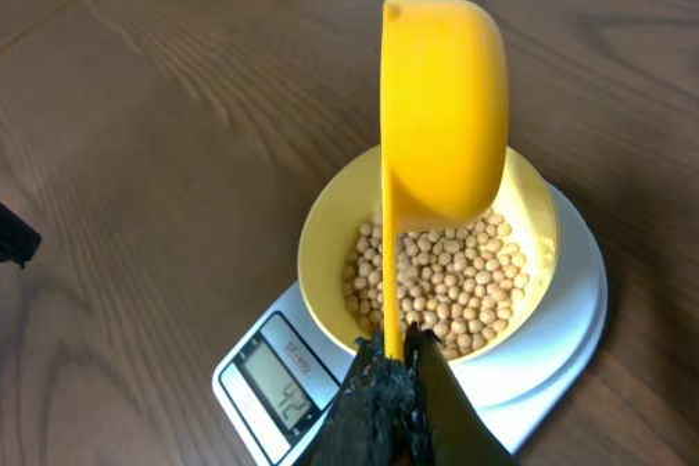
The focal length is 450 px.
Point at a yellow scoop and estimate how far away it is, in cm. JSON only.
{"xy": [445, 72], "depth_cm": 10.1}
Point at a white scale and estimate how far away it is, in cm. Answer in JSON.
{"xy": [279, 375], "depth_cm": 25.4}
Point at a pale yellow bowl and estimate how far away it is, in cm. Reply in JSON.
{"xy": [347, 201], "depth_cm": 24.0}
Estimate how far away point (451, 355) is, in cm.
20.2
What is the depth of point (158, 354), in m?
0.309
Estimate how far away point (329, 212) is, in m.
0.234
